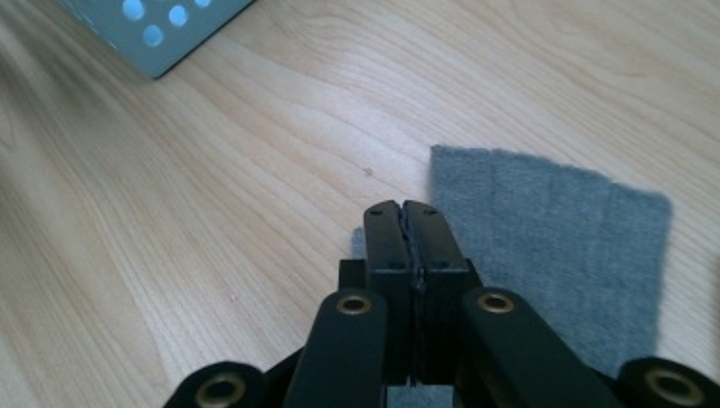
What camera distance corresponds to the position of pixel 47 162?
0.645ft

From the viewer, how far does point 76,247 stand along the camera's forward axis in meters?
0.178

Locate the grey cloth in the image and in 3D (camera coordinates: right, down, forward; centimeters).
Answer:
[555,235], at (7.5, 1.2, 15.9)

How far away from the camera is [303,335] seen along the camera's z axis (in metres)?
0.155

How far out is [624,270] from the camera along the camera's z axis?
0.504 feet

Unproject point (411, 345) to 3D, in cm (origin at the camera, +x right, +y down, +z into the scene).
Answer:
(1.0, 2.6, 7.8)

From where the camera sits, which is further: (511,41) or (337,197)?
(511,41)

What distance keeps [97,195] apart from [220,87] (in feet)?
0.244

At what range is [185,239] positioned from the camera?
0.174 meters

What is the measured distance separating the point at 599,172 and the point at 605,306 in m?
0.055

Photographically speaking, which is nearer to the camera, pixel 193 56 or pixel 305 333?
pixel 305 333

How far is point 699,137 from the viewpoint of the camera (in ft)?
0.565

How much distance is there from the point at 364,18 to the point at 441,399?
0.585 feet

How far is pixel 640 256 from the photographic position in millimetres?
155

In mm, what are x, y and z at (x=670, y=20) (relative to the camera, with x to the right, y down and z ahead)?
(148, -87, 196)

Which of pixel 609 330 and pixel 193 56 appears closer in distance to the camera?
pixel 609 330

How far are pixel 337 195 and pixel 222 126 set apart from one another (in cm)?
6.6

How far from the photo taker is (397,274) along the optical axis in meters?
0.076
